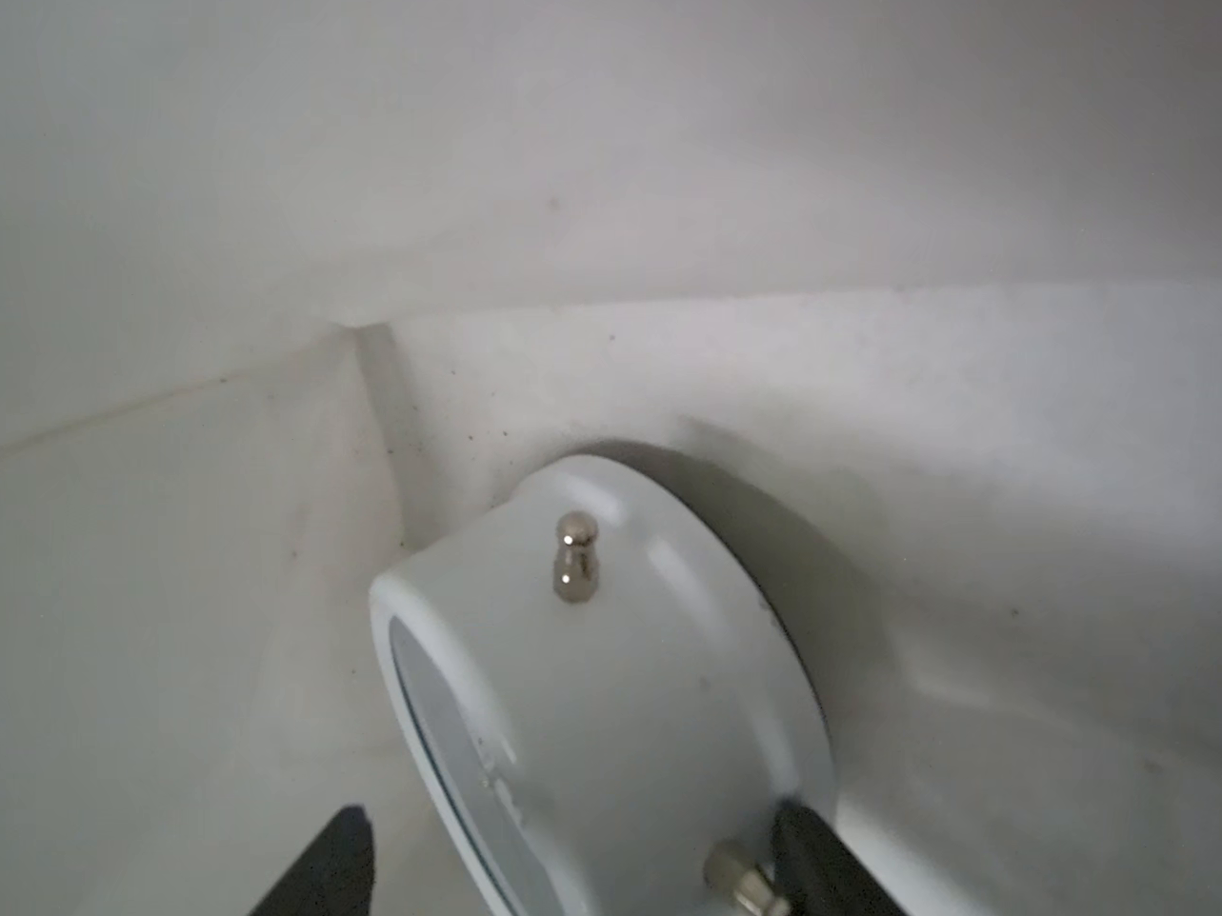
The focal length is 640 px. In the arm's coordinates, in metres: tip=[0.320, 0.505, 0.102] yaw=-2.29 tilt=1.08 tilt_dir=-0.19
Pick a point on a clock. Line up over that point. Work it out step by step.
Clock: pixel (621, 688)
Spot straight below the gripper: (595, 834)
Error right in the image ≈ 0.008 m
Error up in the image ≈ 0.019 m
Image right, in the arm's axes = (cos(yaw), sin(yaw)) = (cos(-2.29), sin(-2.29)) = (-0.659, -0.752)
Image up, in the arm's axes = (-sin(yaw), cos(yaw)) = (0.752, -0.659)
Move = error right × image right + error up × image up = 0.008 × (-0.659, -0.752) + 0.019 × (0.752, -0.659) = (0.009, -0.019) m
New position = tip + move = (0.320, 0.505) + (0.009, -0.019) = (0.329, 0.486) m
Distance to move = √(0.009² + (-0.019)²) = 0.021 m
Lined up already (within 0.02 m)? 0.021 ≥ 0.02, so no
